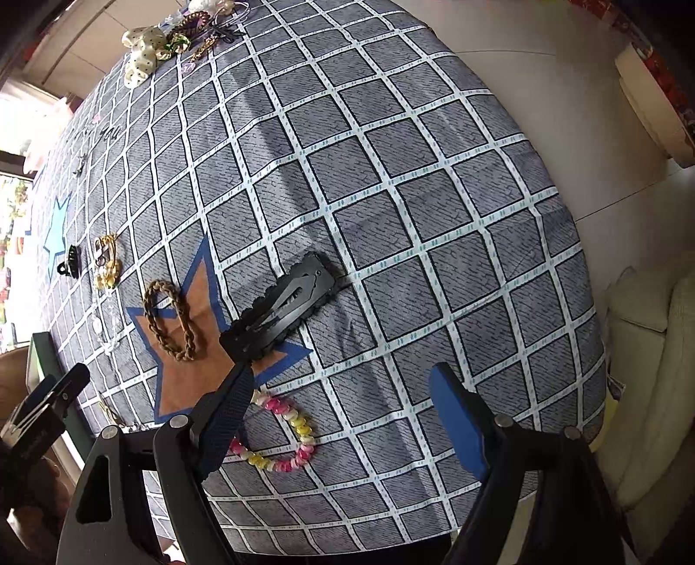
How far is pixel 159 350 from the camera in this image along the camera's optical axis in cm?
17.2

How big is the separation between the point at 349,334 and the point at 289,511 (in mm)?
162

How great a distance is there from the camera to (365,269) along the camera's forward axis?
14.7 cm

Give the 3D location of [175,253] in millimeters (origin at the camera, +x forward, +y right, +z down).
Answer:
(167, -120, -31)

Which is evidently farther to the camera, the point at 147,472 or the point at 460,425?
the point at 147,472

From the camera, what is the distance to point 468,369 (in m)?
0.141

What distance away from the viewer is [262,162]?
0.504 feet

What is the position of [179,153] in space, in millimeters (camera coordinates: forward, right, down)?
(166, -131, -117)

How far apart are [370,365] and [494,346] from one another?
0.076 meters

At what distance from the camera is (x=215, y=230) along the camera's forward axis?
0.530 ft

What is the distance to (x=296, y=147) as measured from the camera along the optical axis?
0.152 m

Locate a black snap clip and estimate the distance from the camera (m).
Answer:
[282,304], 0.153 m

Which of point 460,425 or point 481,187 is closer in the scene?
point 460,425

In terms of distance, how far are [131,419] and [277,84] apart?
32.8 centimetres

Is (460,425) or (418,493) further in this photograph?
(418,493)

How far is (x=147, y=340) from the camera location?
6.84 inches

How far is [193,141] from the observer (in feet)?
0.535

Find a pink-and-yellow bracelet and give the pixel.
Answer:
(278,439)

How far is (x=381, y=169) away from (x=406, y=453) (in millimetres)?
177
